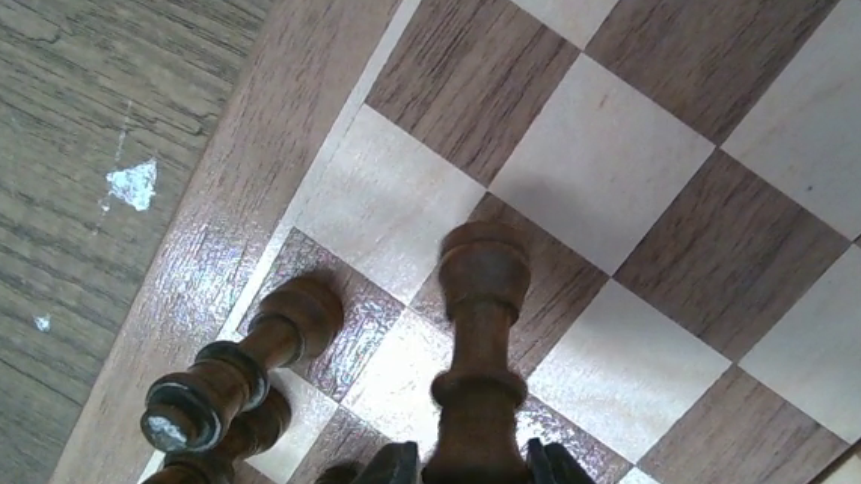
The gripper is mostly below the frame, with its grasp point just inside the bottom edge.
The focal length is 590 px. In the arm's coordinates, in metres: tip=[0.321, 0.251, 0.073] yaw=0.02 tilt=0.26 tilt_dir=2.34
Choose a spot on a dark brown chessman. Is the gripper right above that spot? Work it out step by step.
Dark brown chessman: pixel (195, 403)
Where the gripper would land: (471, 476)
Gap right in the image ≈ -0.041 m
Gap up in the image ≈ 0.014 m
Image right, in the arm's axes = (cos(yaw), sin(yaw)) = (cos(0.02), sin(0.02)) = (1.000, 0.020)
Image up, in the arm's axes = (-sin(yaw), cos(yaw)) = (-0.020, 1.000)
Move = gap right × image right + gap up × image up = -0.041 × (1.000, 0.020) + 0.014 × (-0.020, 1.000) = (-0.041, 0.013) m
Target = tip + move = (0.321, 0.251) + (-0.041, 0.013) = (0.280, 0.264) m
Distance to move = √((-0.041)² + 0.013²) = 0.043 m
Lined up (within 0.02 m)? 0.043 ≥ 0.02, so no
